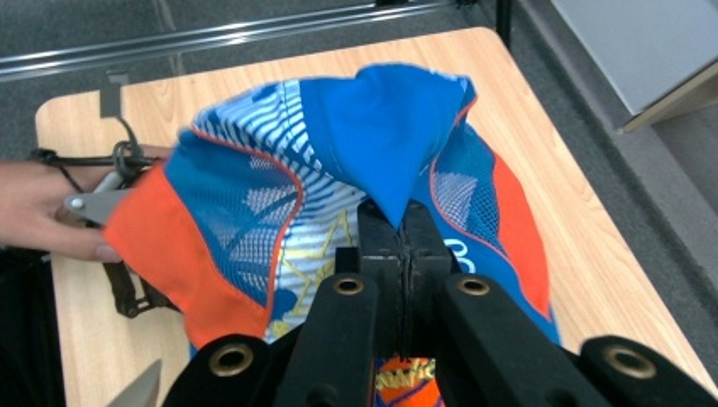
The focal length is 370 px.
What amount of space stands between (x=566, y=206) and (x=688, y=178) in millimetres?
1244

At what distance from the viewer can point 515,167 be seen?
18.26 inches

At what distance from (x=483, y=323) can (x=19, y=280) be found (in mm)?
502

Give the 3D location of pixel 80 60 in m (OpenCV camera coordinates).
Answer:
(-0.848, -0.435, 1.114)

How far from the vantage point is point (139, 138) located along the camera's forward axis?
40.1cm

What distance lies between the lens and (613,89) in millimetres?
1305

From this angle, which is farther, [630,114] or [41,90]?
[630,114]

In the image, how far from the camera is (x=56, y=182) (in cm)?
26.7

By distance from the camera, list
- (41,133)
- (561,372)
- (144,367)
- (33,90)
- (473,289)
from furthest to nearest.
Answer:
(33,90) > (41,133) > (144,367) > (473,289) > (561,372)

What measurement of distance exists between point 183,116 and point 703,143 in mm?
1779

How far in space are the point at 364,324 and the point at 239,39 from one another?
4.573 feet

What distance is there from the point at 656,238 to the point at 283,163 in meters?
1.49

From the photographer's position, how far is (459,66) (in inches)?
20.26

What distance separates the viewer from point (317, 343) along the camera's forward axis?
0.06m

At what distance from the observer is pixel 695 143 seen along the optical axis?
4.486ft

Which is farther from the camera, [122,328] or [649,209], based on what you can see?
[649,209]

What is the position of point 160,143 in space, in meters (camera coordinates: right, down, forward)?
(-0.217, -0.065, 0.402)

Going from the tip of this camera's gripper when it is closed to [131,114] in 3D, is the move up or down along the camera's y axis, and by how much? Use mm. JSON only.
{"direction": "up", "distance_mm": 106}

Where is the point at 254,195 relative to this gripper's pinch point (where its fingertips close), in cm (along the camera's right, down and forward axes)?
(-4.6, -0.9, 1.9)

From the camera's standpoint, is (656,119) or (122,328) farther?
(656,119)

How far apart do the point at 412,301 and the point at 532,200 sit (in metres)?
0.42

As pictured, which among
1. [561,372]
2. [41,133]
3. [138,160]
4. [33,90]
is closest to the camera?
[561,372]

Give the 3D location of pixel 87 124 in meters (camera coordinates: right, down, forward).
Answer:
(-0.295, -0.085, 0.398)

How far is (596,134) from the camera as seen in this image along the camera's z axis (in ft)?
4.39

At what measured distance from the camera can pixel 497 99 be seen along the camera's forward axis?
1.648ft

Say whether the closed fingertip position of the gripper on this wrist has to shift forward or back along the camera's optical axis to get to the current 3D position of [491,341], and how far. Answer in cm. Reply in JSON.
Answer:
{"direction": "back", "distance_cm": 5.6}

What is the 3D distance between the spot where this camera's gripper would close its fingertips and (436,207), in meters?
0.03
